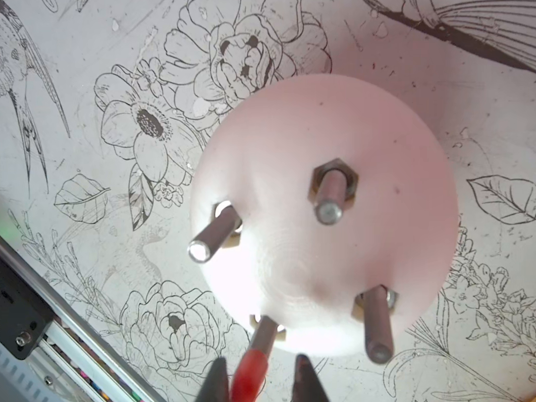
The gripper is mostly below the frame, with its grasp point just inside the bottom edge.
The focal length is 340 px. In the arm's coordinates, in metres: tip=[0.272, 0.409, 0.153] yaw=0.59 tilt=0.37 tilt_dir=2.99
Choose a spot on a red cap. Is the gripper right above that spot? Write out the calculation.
Red cap: at (248, 382)
Going straight down, the gripper lands at: (262, 372)
Error right in the image ≈ -0.003 m
Error up in the image ≈ -0.001 m
Image right, in the arm's axes = (cos(yaw), sin(yaw)) = (cos(0.59), sin(0.59)) = (0.831, 0.556)
Image up, in the arm's axes = (-sin(yaw), cos(yaw)) = (-0.556, 0.831)
Move = error right × image right + error up × image up = -0.003 × (0.831, 0.556) + (-0.001) × (-0.556, 0.831) = (-0.002, -0.002) m
Target = tip + move = (0.272, 0.409) + (-0.002, -0.002) = (0.270, 0.407) m
Distance to move = √((-0.002)² + (-0.002)²) = 0.003 m
Lined up (within 0.02 m)? 0.003 < 0.02, so yes
